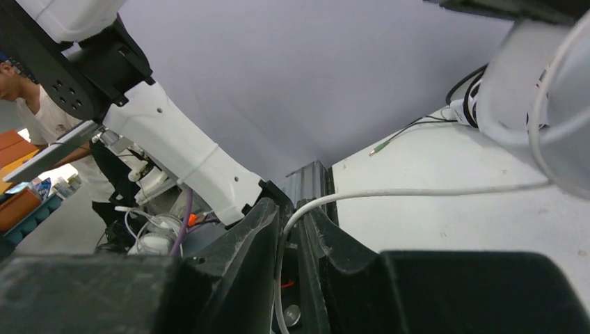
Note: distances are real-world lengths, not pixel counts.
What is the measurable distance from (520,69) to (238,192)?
0.30 meters

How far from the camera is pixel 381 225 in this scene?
1.470ft

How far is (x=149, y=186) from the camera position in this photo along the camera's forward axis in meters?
1.33

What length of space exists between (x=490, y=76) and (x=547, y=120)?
0.07m

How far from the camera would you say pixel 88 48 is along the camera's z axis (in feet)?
1.01

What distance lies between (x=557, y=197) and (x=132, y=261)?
42.7 cm

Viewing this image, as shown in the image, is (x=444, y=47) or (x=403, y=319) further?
(x=444, y=47)

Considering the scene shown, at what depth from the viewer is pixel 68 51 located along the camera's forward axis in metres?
0.30

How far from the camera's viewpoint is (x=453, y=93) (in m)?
0.54

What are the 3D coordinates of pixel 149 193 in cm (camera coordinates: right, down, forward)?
(-63.3, 11.8, 133.2)

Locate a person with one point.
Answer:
(26,110)

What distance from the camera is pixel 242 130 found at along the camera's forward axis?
68.2 cm

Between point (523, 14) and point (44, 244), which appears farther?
point (44, 244)

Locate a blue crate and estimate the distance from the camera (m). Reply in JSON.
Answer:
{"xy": [31, 223], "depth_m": 2.006}

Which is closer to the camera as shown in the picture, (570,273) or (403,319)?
(403,319)

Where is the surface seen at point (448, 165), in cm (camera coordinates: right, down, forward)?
(23.9, -0.2, 46.1)

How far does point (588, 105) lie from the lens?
3.83 inches

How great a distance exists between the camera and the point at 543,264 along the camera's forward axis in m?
0.03

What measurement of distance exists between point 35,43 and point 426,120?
0.58 m
